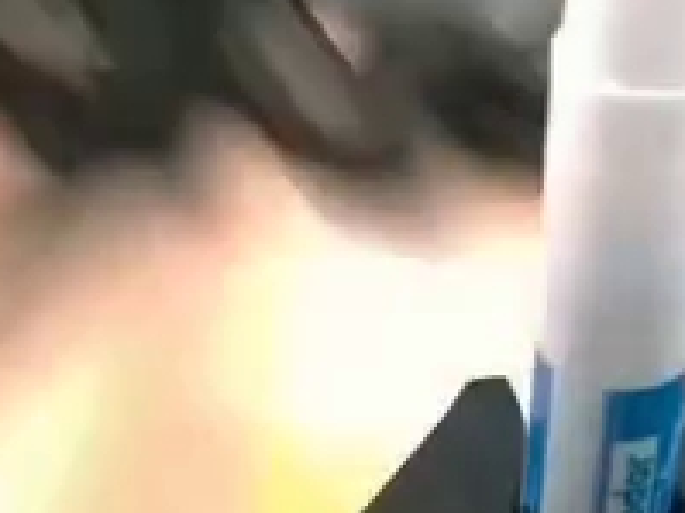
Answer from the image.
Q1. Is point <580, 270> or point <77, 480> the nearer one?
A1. point <580, 270>

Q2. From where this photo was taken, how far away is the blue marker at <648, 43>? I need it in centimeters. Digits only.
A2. 6.1

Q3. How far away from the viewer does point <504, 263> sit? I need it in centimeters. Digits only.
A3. 52.1

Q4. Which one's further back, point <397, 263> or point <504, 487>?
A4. point <397, 263>

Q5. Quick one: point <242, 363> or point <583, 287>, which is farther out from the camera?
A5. point <242, 363>

